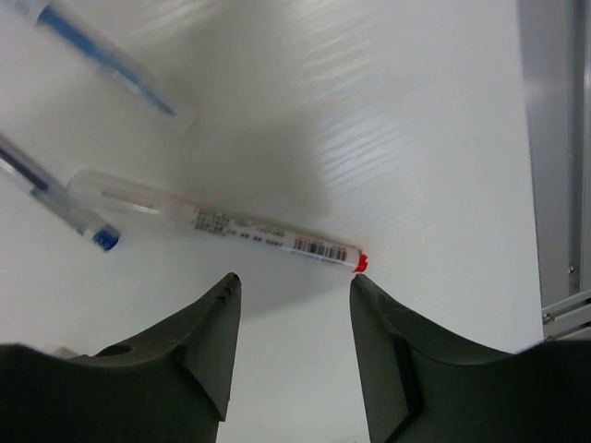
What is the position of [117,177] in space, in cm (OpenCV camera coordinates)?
(-7.2, -1.8, 14.3)

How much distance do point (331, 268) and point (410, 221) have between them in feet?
0.149

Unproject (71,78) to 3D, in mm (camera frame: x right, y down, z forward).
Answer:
(-79, -50, 124)

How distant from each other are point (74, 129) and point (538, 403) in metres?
0.153

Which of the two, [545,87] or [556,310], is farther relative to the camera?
[556,310]

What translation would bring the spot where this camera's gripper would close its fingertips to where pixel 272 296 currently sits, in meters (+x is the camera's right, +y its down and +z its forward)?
(-0.012, 0.015, 0.042)

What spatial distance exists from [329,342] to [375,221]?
8.6cm

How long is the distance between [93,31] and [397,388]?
0.139 meters

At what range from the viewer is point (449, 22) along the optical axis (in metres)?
0.132

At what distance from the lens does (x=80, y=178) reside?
142mm

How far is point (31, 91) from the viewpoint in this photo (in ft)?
0.410

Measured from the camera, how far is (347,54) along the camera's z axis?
0.133m

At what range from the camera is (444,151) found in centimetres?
16.0

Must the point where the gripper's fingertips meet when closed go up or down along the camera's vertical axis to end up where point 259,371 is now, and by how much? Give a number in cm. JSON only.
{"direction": "down", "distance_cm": 6.8}

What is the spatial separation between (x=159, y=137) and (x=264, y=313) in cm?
10.6

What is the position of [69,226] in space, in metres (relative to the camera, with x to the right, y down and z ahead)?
(-0.099, 0.001, 0.155)

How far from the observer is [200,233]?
16.3 centimetres

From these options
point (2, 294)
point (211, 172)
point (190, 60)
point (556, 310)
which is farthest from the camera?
point (556, 310)

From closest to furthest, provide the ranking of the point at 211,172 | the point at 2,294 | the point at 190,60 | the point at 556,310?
the point at 190,60 → the point at 211,172 → the point at 2,294 → the point at 556,310

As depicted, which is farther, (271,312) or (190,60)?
(271,312)

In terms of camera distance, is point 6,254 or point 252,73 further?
point 6,254

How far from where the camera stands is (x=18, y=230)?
0.499 ft

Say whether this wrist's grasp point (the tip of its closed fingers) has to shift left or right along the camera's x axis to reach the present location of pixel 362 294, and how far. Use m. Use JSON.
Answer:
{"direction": "right", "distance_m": 0.022}

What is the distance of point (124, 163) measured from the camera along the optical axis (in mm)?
140

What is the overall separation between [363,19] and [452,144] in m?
0.066

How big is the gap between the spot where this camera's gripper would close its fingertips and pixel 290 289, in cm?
4.2

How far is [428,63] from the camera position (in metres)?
0.139
